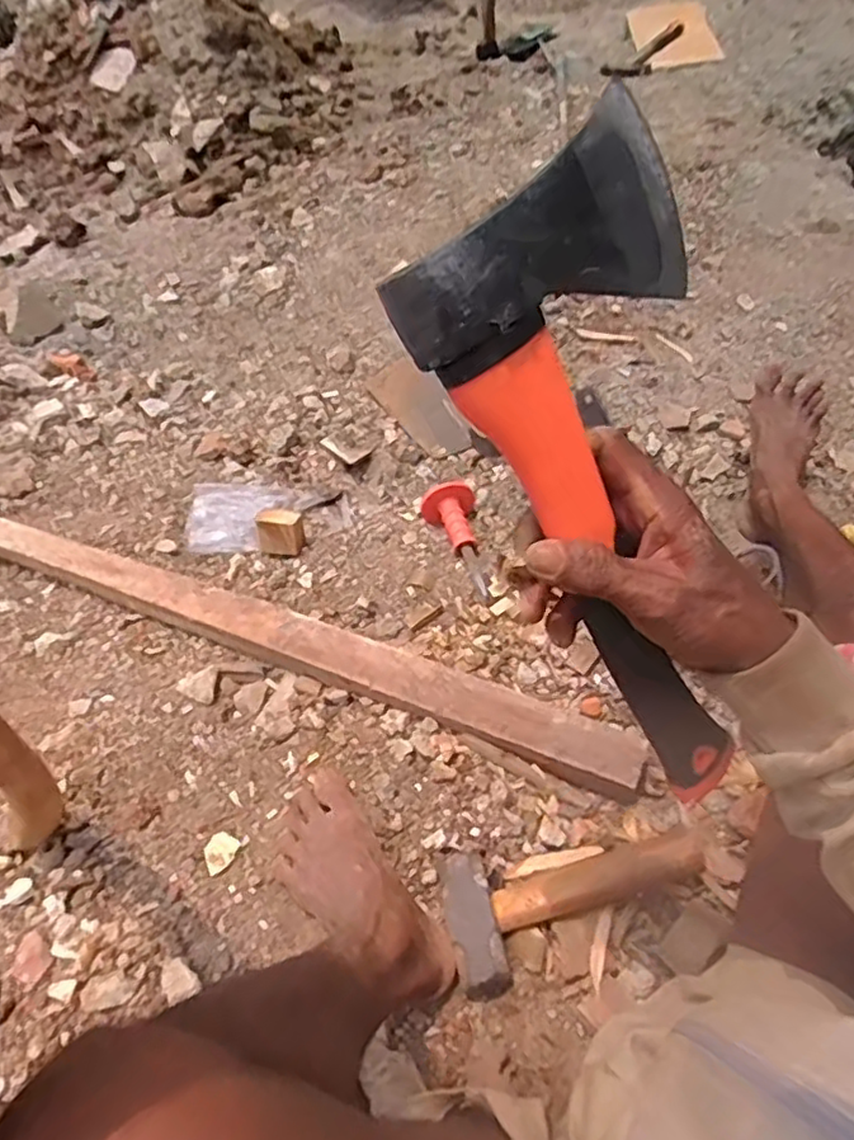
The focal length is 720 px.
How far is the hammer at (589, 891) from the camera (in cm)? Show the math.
Edges: (443, 896), (705, 865)
Physical span across the view ≈ 24.4 cm
Span in pixels = sqrt((705 - 443)^2 + (896 - 865)^2) = 264 px
Distance = focal length * physical span / span in pixels = 720 * 24.4 / 264 = 66.5 cm
